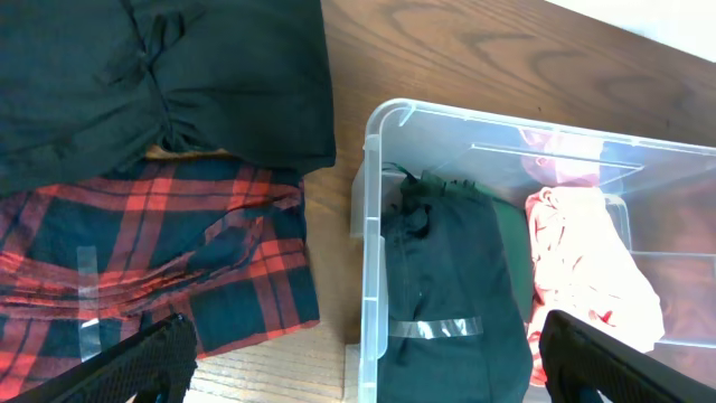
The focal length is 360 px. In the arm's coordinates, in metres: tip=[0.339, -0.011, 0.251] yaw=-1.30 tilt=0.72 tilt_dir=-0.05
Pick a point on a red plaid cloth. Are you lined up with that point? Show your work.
Red plaid cloth: pixel (168, 258)
Going straight down, the gripper lands at: (288, 297)
Gap right in the image: about -0.096 m
Gap up in the image: about 0.031 m
Image right, in the arm's axes = (cos(yaw), sin(yaw)) = (cos(-1.30), sin(-1.30)) = (0.267, -0.964)
Image up, in the arm's axes = (-sin(yaw), cos(yaw)) = (0.964, 0.267)
Move = gap right * image right + gap up * image up = -0.096 * (0.267, -0.964) + 0.031 * (0.964, 0.267) = (0.004, 0.101) m
Goal = tip + move = (0.339, -0.011) + (0.004, 0.101) = (0.343, 0.090) m
Distance to move = sqrt(0.004^2 + 0.101^2) = 0.101 m
Lined up (within 0.02 m)? 0.101 >= 0.02, so no
